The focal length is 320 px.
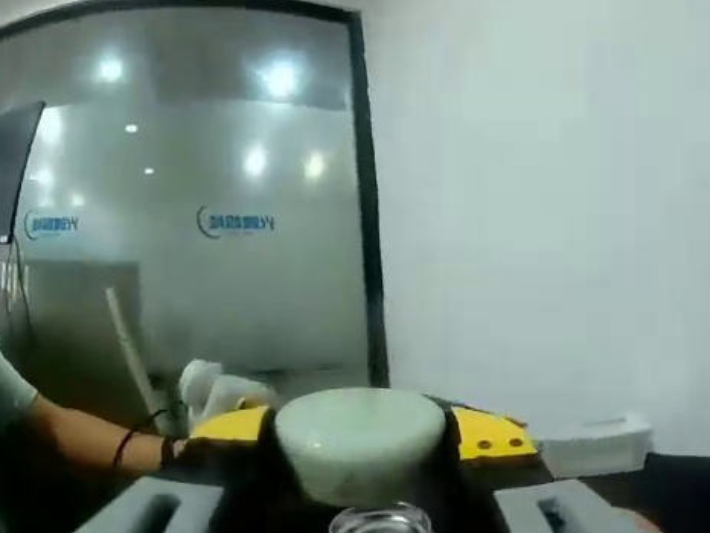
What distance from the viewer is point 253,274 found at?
3.062 ft

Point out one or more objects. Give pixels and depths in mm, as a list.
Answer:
- lid [358, 442]: 84 mm

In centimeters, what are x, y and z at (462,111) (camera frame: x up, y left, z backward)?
(36.7, -25.3, -67.1)

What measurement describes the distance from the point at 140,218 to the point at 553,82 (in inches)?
43.00

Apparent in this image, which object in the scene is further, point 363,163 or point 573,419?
point 363,163

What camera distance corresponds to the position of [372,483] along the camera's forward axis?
3.07 inches

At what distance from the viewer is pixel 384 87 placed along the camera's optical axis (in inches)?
39.27

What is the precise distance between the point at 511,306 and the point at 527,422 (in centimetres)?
24.1

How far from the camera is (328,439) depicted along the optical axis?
0.284 ft

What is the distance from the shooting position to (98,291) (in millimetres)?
738

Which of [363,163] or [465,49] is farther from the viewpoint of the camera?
[363,163]

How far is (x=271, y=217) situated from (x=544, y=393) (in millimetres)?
867

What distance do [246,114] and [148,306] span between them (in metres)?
0.693

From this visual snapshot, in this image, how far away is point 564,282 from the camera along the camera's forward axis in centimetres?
46.3

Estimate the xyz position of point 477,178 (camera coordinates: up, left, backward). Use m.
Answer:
(0.191, -0.267, -0.648)

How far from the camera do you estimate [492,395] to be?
0.609 metres

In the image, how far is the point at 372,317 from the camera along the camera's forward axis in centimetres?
106.1

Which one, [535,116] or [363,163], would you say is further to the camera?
[363,163]
